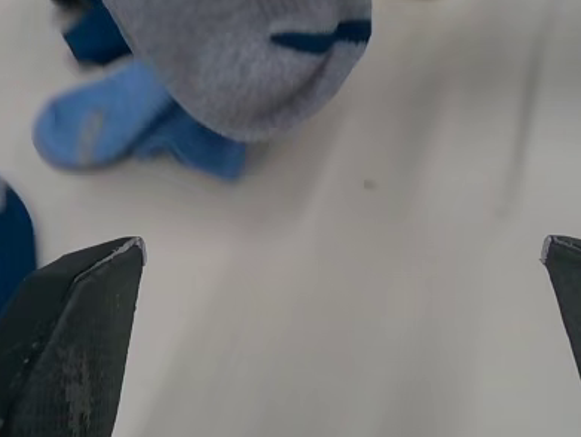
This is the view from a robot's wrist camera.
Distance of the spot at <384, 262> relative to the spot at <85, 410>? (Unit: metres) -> They're about 0.194 m apart.
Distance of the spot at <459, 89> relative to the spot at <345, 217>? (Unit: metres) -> They're about 0.120 m apart.
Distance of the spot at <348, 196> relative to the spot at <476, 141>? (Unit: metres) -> They're about 0.079 m apart.
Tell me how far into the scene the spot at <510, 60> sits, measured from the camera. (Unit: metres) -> About 0.353 m from the camera.
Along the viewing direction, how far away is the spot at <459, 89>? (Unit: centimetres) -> 33.4 cm.
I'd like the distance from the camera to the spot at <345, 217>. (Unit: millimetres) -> Somewhere near 273 mm.
